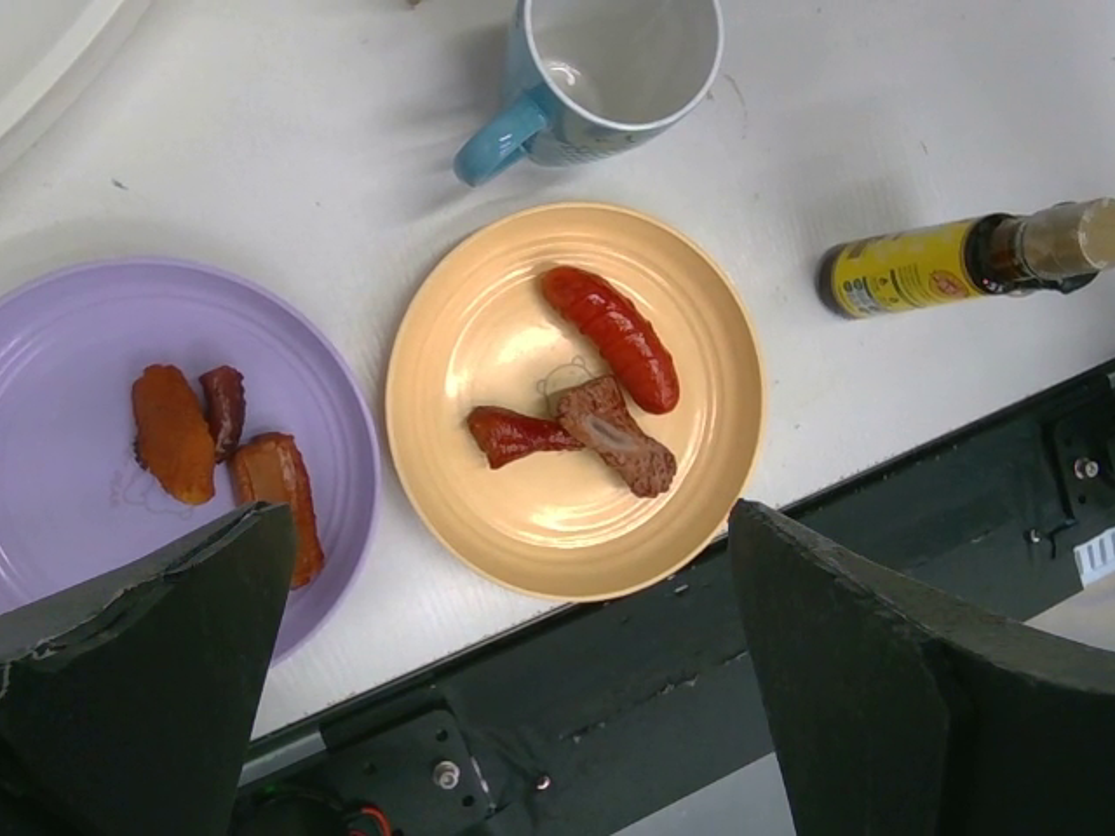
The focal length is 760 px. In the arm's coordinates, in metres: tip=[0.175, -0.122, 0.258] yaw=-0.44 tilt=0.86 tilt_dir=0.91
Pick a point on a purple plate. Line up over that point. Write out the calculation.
Purple plate: pixel (28, 436)
Going straight down, the gripper lands at: (400, 446)
Error right in the image ≈ -0.164 m
Error up in the image ≈ 0.005 m
Image right, in the arm's axes = (cos(yaw), sin(yaw)) = (cos(-0.44), sin(-0.44)) = (0.905, -0.426)
Image up, in the arm's axes = (-sin(yaw), cos(yaw)) = (0.426, 0.905)
Move = error right · image right + error up · image up = -0.164 · (0.905, -0.426) + 0.005 · (0.426, 0.905) = (-0.146, 0.074) m
New position = tip + move = (0.175, -0.122) + (-0.146, 0.074) = (0.029, -0.048) m
Distance to move = √((-0.146)² + 0.074²) = 0.164 m
Lined up before moving (within 0.02 m)? 0.164 ≥ 0.02, so no
